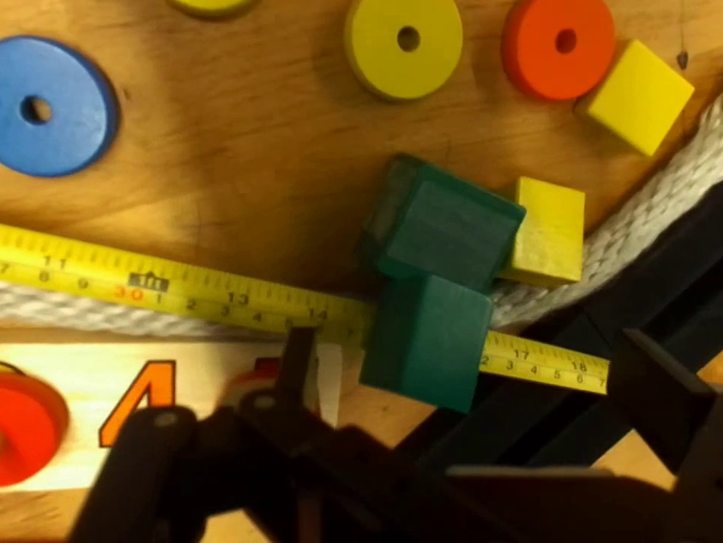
Which is farther from the spot the photo was taken from, the spot at x=61, y=445 or the blue disc at x=40, y=106? -> The spot at x=61, y=445.
Does the spot at x=594, y=64 fall at a range of less than 0.34 m from the camera? -> Yes.
how far apart the blue disc at x=40, y=106 and the spot at x=425, y=244 -> Roughly 0.117 m.
What's the depth to the spot at x=602, y=483? -> Roughly 0.093 m.
Determine the distance from the spot at x=602, y=483 to the spot at x=319, y=273. -> Roughly 0.121 m.
How far is the spot at x=319, y=273 from me, looking through this camera? -> Roughly 0.195 m.
What's the camera's distance to the spot at x=120, y=366? -> Roughly 0.178 m.
